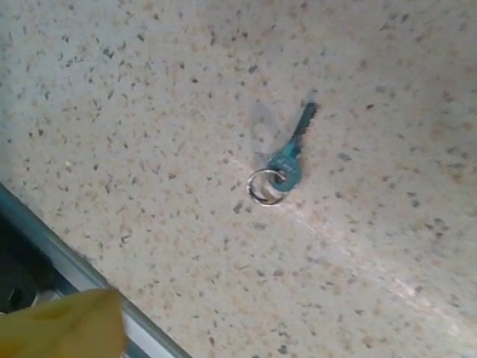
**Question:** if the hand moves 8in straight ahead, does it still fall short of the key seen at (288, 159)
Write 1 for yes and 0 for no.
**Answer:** 0

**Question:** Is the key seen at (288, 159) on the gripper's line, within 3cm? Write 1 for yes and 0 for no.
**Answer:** 1

